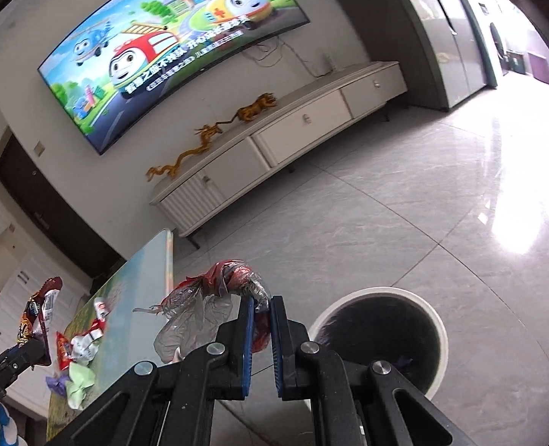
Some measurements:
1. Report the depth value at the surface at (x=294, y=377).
Approx. 6.3 cm.
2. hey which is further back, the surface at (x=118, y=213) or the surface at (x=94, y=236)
The surface at (x=94, y=236).
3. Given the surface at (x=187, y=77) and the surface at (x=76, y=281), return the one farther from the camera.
The surface at (x=76, y=281).
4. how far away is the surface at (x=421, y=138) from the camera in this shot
Approx. 107.8 cm.
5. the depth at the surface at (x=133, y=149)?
Approx. 117.8 cm.
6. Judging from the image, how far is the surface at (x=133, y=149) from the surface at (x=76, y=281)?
Approx. 168.5 cm.
